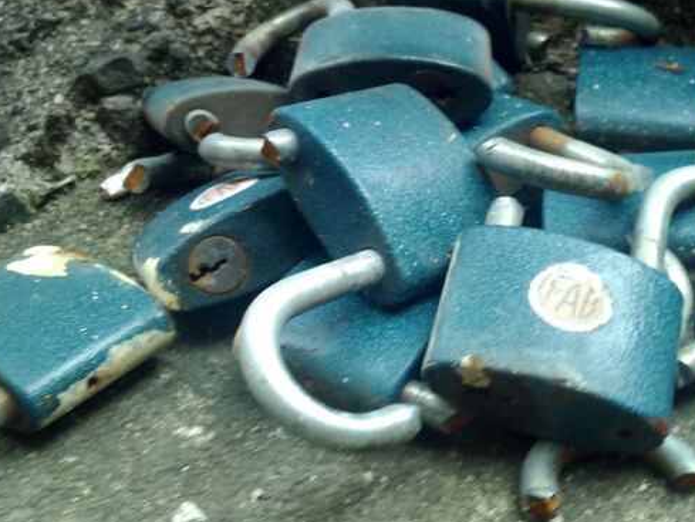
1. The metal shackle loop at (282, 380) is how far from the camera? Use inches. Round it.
12
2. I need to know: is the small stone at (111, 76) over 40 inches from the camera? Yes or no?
no
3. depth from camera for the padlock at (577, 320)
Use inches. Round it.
12
